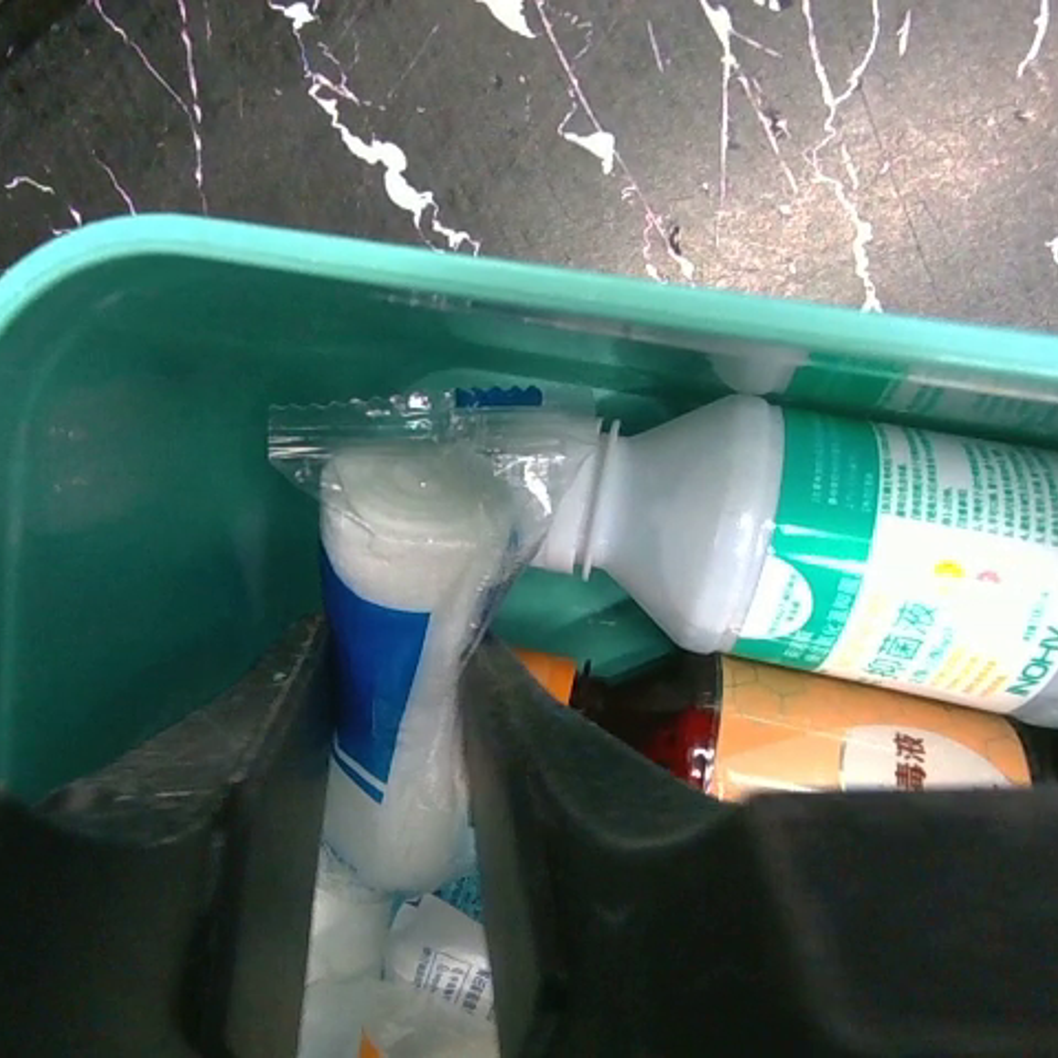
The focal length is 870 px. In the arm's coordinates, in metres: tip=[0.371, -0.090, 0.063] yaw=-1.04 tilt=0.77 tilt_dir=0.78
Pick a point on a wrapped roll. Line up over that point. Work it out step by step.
Wrapped roll: pixel (402, 519)
Where the gripper would land: (396, 644)
Error right in the picture ≈ 0.008 m
Error up in the picture ≈ 0.025 m
Picture right, in the arm's axes = (cos(yaw), sin(yaw)) = (cos(-1.04), sin(-1.04)) = (0.506, -0.862)
Picture up, in the arm's axes = (-sin(yaw), cos(yaw)) = (0.862, 0.506)
Move = error right * picture right + error up * picture up = 0.008 * (0.506, -0.862) + 0.025 * (0.862, 0.506) = (0.026, 0.006) m
Target = tip + move = (0.371, -0.090) + (0.026, 0.006) = (0.397, -0.084) m
Length of the move = sqrt(0.026^2 + 0.006^2) = 0.027 m
Lined up already (within 0.02 m)? 0.027 >= 0.02, so no
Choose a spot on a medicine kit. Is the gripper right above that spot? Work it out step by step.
Medicine kit: pixel (93, 463)
Where the gripper would land: (396, 644)
Error right in the picture ≈ -0.020 m
Error up in the picture ≈ 0.034 m
Picture right, in the arm's axes = (cos(yaw), sin(yaw)) = (cos(-1.04), sin(-1.04)) = (0.506, -0.862)
Picture up, in the arm's axes = (-sin(yaw), cos(yaw)) = (0.862, 0.506)
Move = error right * picture right + error up * picture up = -0.020 * (0.506, -0.862) + 0.034 * (0.862, 0.506) = (0.019, 0.034) m
Target = tip + move = (0.371, -0.090) + (0.019, 0.034) = (0.390, -0.056) m
Length of the move = sqrt(0.019^2 + 0.034^2) = 0.039 m
Lined up (within 0.02 m)? 0.039 >= 0.02, so no
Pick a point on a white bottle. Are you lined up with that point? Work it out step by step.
White bottle: pixel (865, 543)
Where the gripper would land: (396, 644)
Error right in the picture ≈ 0.073 m
Error up in the picture ≈ 0.021 m
Picture right, in the arm's axes = (cos(yaw), sin(yaw)) = (cos(-1.04), sin(-1.04)) = (0.506, -0.862)
Picture up, in the arm's axes = (-sin(yaw), cos(yaw)) = (0.862, 0.506)
Move = error right * picture right + error up * picture up = 0.073 * (0.506, -0.862) + 0.021 * (0.862, 0.506) = (0.055, -0.052) m
Target = tip + move = (0.371, -0.090) + (0.055, -0.052) = (0.426, -0.142) m
Length of the move = sqrt(0.055^2 + (-0.052)^2) = 0.076 m
Lined up (within 0.02 m)? 0.076 >= 0.02, so no
